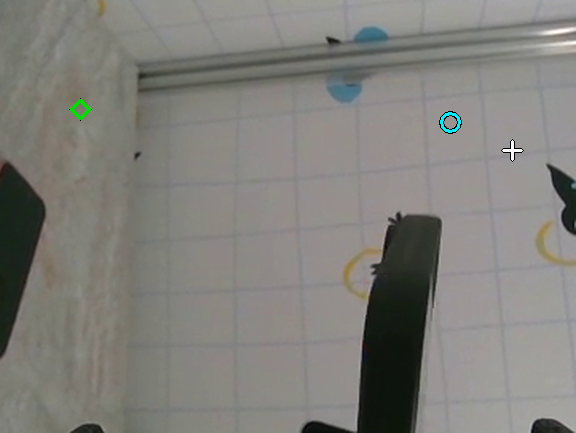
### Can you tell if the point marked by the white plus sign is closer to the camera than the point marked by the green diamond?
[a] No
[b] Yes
[a] No

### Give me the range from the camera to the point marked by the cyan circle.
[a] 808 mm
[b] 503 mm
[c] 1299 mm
[a] 808 mm

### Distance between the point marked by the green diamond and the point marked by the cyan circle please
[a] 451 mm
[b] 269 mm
[a] 451 mm

